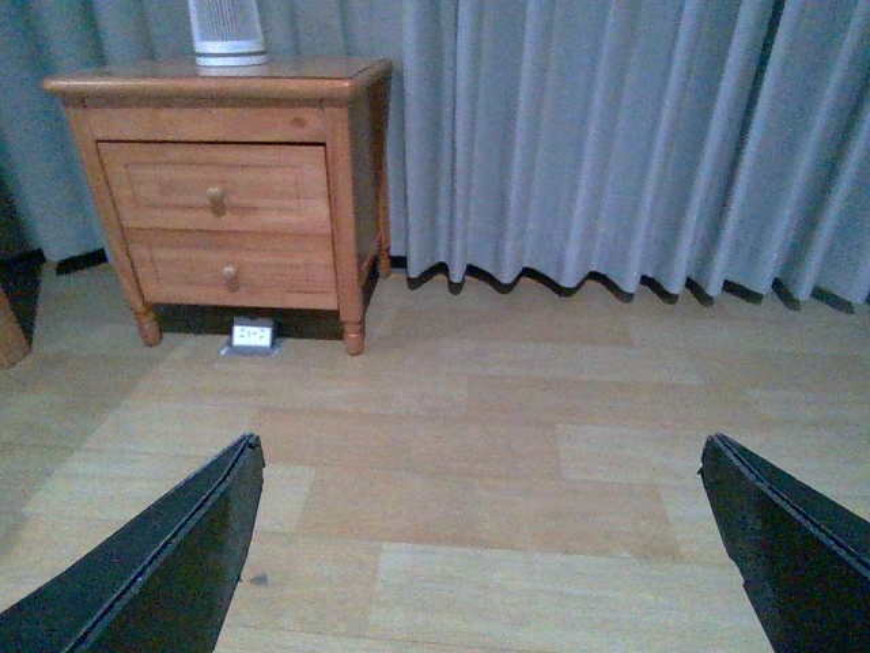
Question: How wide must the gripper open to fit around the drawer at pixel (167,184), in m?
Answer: My estimate is 0.144 metres.

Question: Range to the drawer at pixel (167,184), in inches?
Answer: About 35.5 inches from the camera.

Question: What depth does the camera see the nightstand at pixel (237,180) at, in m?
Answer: Close to 0.889 metres.

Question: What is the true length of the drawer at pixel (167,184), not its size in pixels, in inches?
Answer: 14.7 inches end to end.

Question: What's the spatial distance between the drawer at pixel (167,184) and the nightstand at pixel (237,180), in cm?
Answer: Roughly 12.2 centimetres in a straight line.

